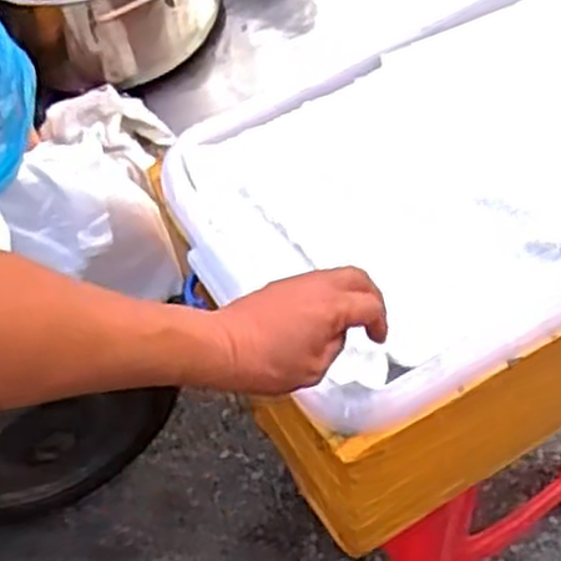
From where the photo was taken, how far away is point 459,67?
0.95 metres

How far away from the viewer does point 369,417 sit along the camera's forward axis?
74.5 centimetres

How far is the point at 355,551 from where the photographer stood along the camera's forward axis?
0.97m

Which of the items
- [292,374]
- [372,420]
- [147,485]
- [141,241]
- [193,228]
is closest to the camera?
[292,374]

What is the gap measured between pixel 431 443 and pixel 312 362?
23.5cm

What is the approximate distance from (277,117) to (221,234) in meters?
0.15

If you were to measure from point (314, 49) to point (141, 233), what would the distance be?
38.6 cm

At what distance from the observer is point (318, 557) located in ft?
4.86

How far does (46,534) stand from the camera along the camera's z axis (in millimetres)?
1538

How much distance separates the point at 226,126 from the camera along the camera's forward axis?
930mm

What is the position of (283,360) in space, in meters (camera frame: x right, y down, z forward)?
(0.002, 0.055, 0.616)

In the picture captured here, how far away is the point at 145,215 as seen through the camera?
3.292 ft

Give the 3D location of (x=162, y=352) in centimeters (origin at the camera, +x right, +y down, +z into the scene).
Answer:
(-7.0, 4.3, 55.0)

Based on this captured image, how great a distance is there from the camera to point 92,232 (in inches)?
38.34

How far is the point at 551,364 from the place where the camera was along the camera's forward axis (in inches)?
31.98

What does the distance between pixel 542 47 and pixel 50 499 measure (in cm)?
106.8

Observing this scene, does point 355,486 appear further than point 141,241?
No

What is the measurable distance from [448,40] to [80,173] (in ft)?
1.31

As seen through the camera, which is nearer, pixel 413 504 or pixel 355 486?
pixel 355 486

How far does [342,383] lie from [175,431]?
91.6 cm

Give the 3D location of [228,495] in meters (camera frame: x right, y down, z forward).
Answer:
(-0.090, 0.370, 1.546)

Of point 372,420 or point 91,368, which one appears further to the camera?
point 372,420

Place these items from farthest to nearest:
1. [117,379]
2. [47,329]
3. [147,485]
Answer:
[147,485]
[117,379]
[47,329]
